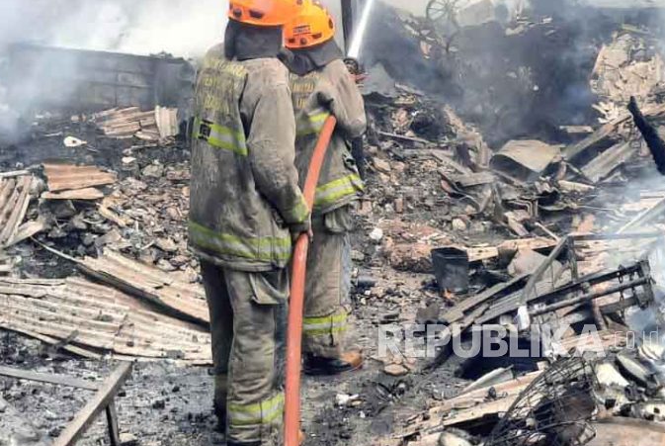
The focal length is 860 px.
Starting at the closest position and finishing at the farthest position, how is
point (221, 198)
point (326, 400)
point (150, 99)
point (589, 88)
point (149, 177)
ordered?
point (221, 198) < point (326, 400) < point (149, 177) < point (150, 99) < point (589, 88)

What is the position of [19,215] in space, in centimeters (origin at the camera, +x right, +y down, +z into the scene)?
(-292, -7, 793)

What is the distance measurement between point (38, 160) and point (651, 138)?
6421 millimetres

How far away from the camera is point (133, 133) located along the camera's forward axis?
35.0 feet

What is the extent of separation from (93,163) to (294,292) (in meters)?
5.60

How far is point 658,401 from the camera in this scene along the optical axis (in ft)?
15.4

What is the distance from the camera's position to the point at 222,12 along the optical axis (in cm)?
1674

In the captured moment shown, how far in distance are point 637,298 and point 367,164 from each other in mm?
5532

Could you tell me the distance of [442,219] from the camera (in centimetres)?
1005

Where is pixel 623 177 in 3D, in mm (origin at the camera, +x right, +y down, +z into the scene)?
(4084, -637, 12029)

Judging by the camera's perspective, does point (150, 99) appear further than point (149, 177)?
Yes

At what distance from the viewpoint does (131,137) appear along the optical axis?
10.5 m

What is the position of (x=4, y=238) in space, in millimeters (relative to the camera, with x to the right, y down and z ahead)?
(-2920, 141, 7589)

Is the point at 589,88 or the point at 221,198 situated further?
the point at 589,88

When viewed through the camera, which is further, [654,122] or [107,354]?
[654,122]

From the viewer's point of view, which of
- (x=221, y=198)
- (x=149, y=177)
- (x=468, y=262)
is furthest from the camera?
(x=149, y=177)

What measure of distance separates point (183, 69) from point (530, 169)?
4.95m

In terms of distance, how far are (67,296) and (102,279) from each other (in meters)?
0.42

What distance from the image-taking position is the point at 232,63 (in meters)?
4.62

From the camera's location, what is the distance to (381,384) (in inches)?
233

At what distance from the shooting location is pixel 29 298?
6.72m

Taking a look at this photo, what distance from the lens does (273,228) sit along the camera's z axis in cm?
471

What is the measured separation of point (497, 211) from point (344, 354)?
4.37m
